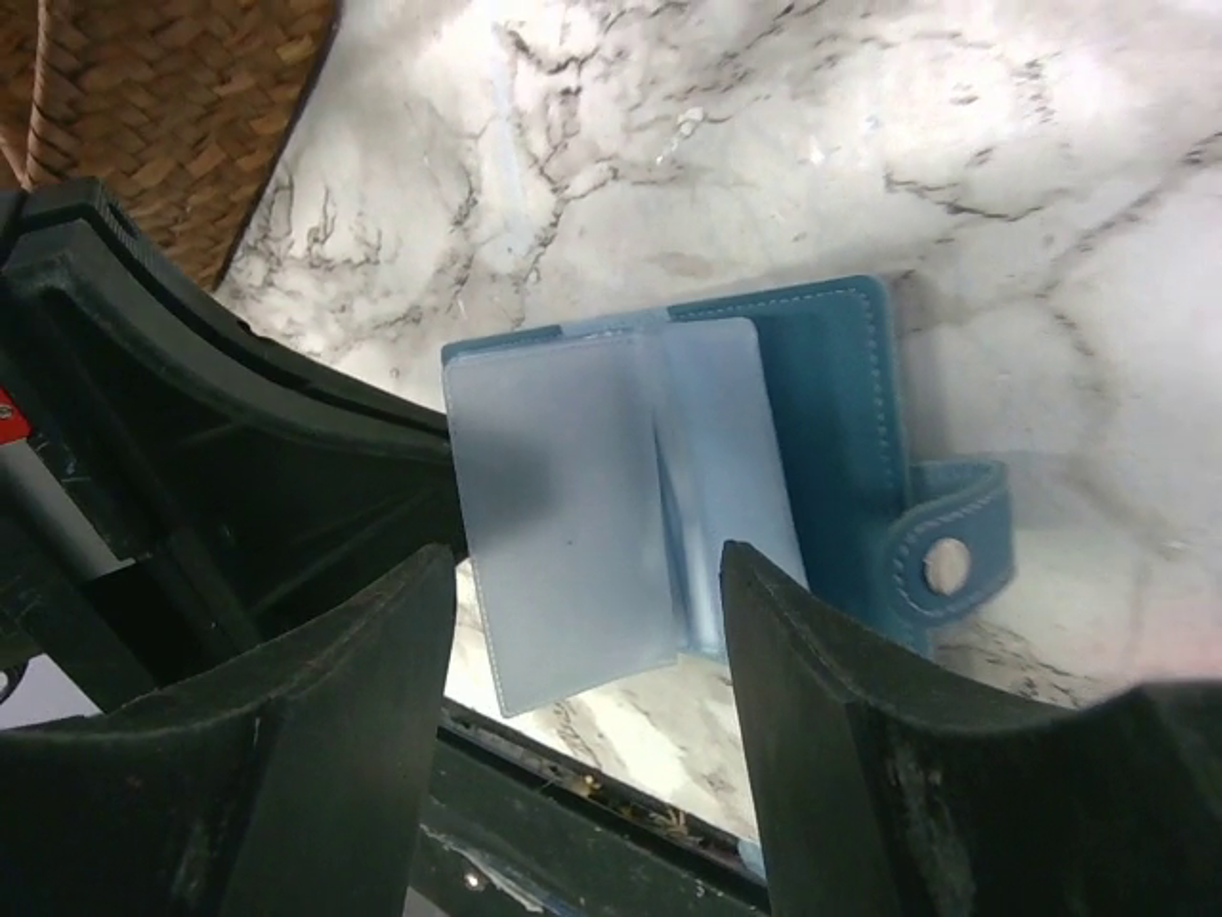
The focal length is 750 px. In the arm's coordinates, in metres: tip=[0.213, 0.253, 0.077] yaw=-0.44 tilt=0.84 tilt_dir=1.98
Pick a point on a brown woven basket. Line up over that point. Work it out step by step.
Brown woven basket: pixel (172, 100)
Spot straight below the gripper: (714, 490)
Error right in the picture ≈ -0.181 m
Error up in the picture ≈ 0.098 m
Picture right, in the arm's axes = (cos(yaw), sin(yaw)) = (cos(-0.44), sin(-0.44)) = (0.905, -0.426)
Picture up, in the arm's axes = (-sin(yaw), cos(yaw)) = (0.426, 0.905)
Move = error right × picture right + error up × picture up = -0.181 × (0.905, -0.426) + 0.098 × (0.426, 0.905) = (-0.122, 0.166) m
Goal = tip + move = (0.213, 0.253) + (-0.122, 0.166) = (0.091, 0.419) m
Length of the move = √((-0.122)² + 0.166²) = 0.206 m
Lined up before moving (within 0.02 m)? 0.206 ≥ 0.02, so no
